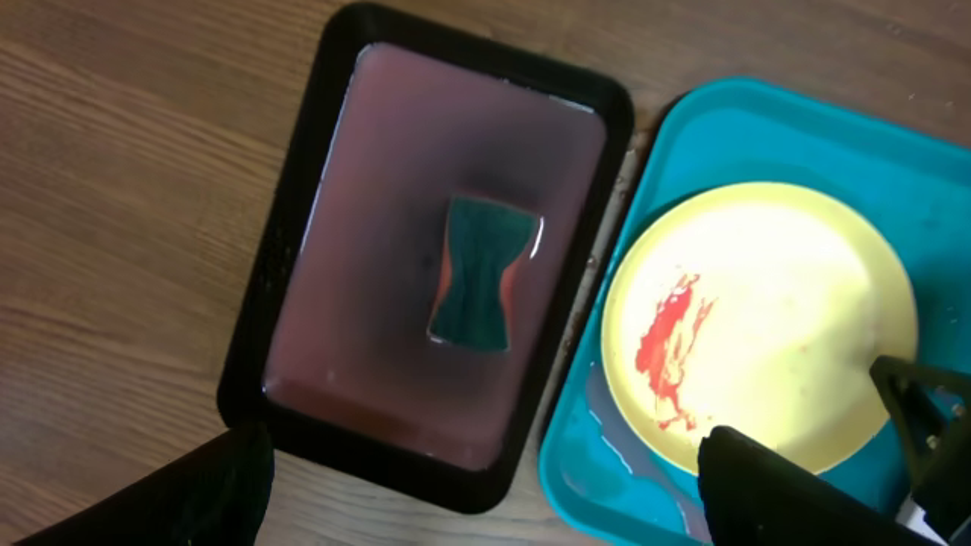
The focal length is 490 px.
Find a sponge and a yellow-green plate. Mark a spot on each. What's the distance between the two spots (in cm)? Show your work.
Sponge: at (484, 272), depth ≈ 29.8 cm
Yellow-green plate: at (774, 317), depth ≈ 31.6 cm
Gap in the image plane ≈ 18.9 cm
Depth gap = 31.6 - 29.8 = 1.8 cm
Straight-line distance = √(gap in the image plane² + depth gap²) = √(18.9² + 1.8²) = 19.0 cm
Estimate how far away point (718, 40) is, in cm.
31.1
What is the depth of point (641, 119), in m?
0.316
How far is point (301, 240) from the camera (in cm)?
32.6
